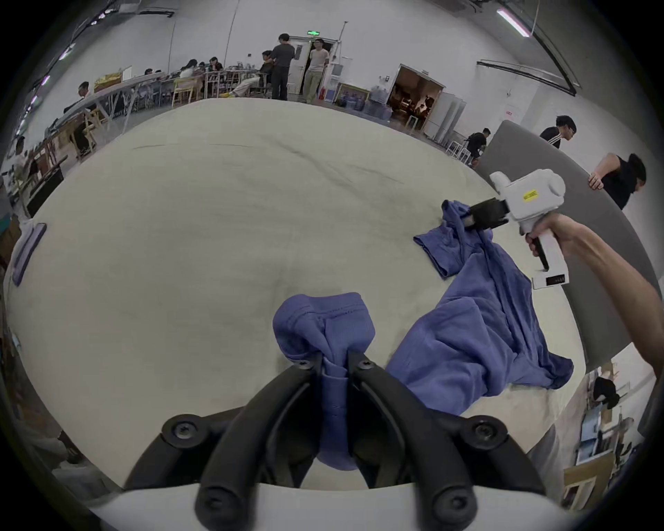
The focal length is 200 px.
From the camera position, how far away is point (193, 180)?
254mm

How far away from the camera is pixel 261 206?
9.90 inches

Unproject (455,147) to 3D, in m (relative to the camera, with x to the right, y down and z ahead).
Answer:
(3.677, -3.563, 4.443)

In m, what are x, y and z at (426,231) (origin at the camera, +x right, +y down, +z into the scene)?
(0.166, -0.061, 0.319)

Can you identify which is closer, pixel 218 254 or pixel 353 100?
pixel 218 254

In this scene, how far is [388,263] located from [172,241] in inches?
10.62

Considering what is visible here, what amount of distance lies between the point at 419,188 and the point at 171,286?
52.1 cm

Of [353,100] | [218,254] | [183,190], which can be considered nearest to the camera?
[218,254]

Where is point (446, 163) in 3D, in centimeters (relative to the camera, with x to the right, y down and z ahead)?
(58.0, -52.0, 80.4)

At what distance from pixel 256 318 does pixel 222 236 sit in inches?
4.30

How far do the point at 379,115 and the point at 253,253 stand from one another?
637.9cm

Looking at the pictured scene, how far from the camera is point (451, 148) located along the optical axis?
4.755 metres

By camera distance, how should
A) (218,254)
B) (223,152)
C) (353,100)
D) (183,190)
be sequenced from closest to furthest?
(218,254)
(183,190)
(223,152)
(353,100)

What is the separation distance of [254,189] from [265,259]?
0.448ft

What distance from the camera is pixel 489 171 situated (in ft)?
3.145

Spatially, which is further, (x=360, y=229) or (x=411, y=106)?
(x=411, y=106)

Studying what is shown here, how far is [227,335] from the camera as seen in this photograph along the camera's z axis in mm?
146

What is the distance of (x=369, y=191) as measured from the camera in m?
0.351

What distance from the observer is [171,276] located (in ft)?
0.521

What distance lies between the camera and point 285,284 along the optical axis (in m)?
0.191

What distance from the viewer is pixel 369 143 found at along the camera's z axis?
1.912 ft

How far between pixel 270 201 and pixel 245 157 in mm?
164

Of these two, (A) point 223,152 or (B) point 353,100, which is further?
(B) point 353,100
